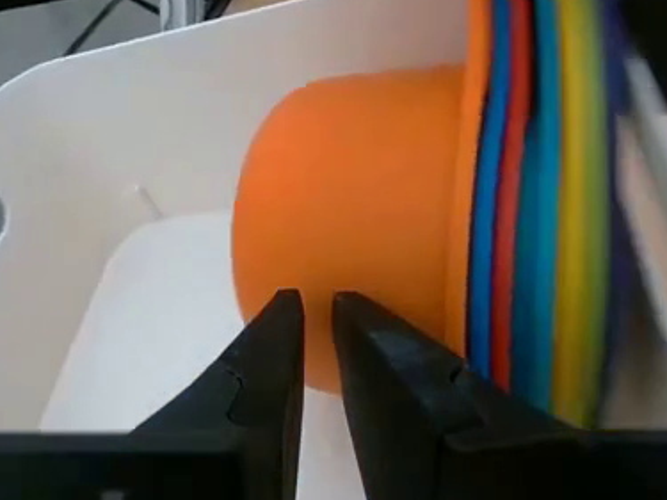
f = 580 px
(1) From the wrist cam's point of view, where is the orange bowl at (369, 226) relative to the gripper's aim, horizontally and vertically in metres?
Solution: 0.008 m to the right / 0.015 m up
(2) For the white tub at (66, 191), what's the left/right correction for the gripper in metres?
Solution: 0.089 m to the left
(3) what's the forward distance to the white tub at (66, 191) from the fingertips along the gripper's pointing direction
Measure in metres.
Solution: 0.115 m
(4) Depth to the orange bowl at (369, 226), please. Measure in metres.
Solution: 0.107 m
